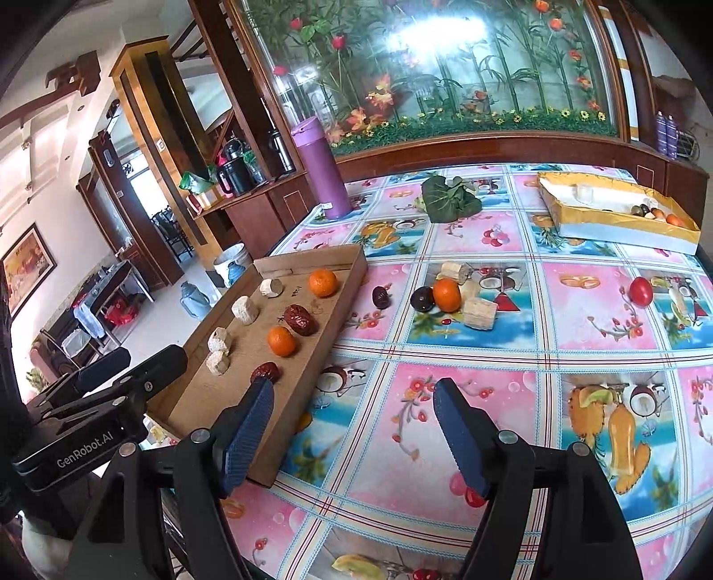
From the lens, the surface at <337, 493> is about 16.8 centimeters away.
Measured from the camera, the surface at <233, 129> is 161.5 centimeters away.
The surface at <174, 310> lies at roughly 251.1 centimeters from the camera.
